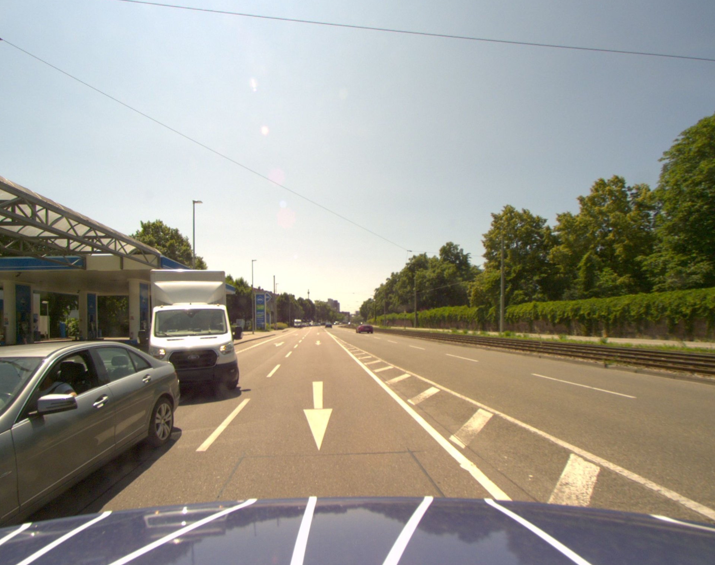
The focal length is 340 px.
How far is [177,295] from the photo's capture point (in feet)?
29.6

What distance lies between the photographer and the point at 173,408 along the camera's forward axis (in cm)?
445

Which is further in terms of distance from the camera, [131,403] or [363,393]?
[363,393]

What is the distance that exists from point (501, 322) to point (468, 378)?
1352 inches

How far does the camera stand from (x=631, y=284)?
119 feet

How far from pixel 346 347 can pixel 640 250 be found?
97.2 feet

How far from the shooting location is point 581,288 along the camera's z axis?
106 feet

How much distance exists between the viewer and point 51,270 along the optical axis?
17.9 metres

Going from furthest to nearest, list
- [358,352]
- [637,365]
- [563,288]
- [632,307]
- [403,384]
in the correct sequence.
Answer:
[563,288]
[632,307]
[358,352]
[637,365]
[403,384]

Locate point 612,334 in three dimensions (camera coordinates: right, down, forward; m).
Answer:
(17.92, 3.95, 26.90)

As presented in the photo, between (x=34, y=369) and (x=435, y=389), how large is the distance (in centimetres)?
745

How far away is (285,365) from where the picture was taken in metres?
13.0

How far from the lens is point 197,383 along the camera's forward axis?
6.65 meters

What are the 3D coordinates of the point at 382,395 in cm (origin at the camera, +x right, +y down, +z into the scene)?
(50, 253, 753)

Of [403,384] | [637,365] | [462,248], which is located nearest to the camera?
[403,384]

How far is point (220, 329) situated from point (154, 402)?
4253 mm

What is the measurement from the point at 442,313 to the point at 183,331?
51570 mm

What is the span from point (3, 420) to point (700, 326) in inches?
1148

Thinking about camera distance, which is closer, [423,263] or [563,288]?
[563,288]

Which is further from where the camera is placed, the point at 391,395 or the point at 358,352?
the point at 358,352

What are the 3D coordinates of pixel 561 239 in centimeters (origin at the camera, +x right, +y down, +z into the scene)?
(2262, -444, 4329)

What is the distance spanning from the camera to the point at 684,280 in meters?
23.7

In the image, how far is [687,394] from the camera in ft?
27.1
